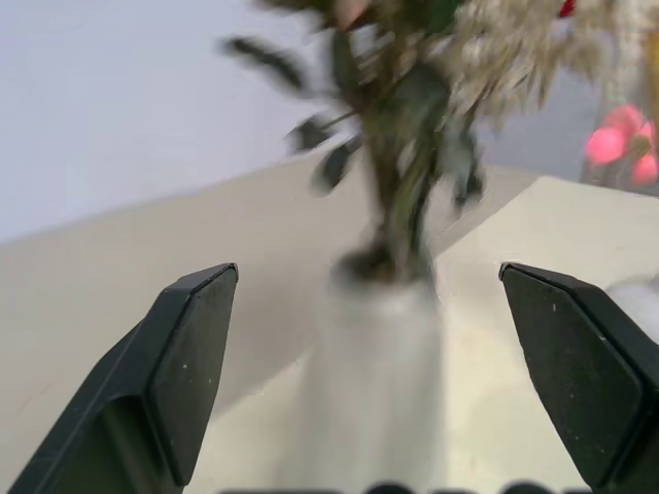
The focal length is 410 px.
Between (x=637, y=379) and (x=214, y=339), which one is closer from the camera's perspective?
(x=637, y=379)

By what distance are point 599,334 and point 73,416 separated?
8.2 cm

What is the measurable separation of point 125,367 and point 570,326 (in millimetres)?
77

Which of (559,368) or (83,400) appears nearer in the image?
(83,400)

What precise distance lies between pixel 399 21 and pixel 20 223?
0.557 metres

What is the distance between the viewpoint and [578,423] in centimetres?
7.3

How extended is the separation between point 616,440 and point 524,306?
3.5cm

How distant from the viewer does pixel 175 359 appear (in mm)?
66

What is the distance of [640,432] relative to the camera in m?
0.060

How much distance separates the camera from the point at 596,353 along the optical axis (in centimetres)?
6.8

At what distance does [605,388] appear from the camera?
6.6 centimetres

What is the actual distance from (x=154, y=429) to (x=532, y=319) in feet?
0.257

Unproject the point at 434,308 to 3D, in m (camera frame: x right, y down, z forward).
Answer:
(0.041, 0.023, 0.159)

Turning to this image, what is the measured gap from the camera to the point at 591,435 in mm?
69

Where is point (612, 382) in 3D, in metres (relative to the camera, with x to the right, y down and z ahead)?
(0.045, 0.021, 0.064)

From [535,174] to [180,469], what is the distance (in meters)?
0.805

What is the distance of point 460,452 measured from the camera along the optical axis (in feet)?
0.798

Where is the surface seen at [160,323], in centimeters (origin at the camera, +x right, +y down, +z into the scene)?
(-2.9, 1.3, 6.9)

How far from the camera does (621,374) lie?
0.203ft

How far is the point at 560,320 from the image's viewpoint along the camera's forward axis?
0.257 feet
